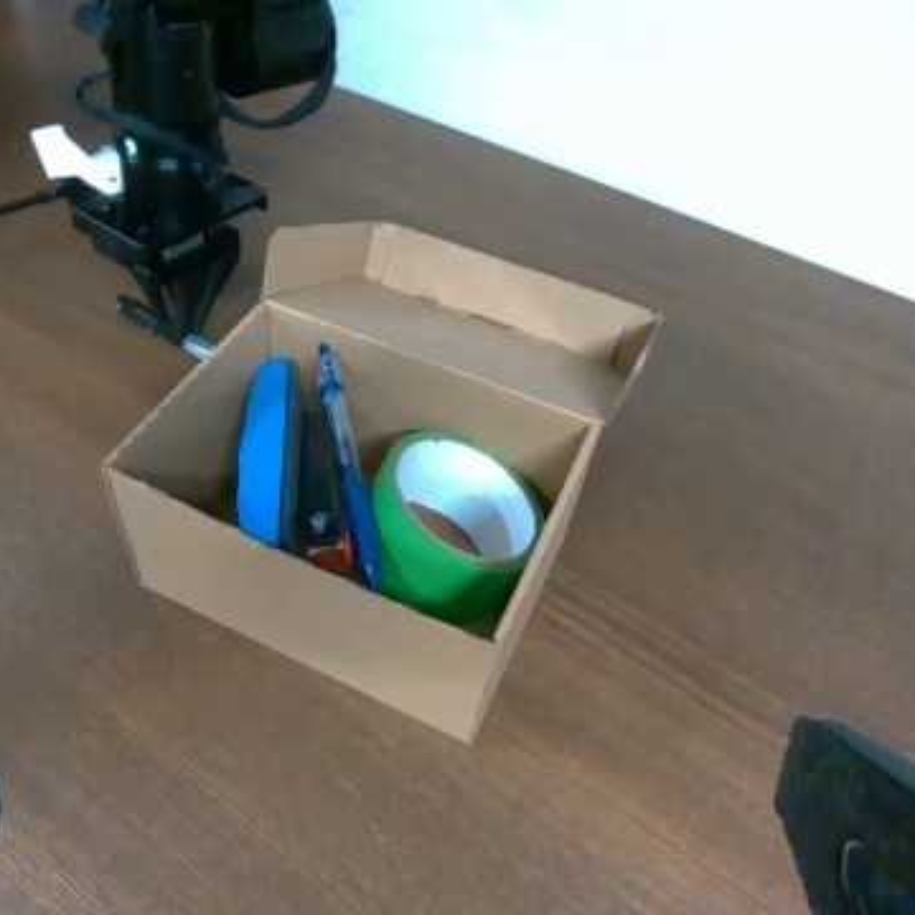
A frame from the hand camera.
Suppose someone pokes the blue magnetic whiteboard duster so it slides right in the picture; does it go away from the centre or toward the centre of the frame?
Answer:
Toward the centre
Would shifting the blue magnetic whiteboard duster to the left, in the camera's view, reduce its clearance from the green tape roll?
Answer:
No
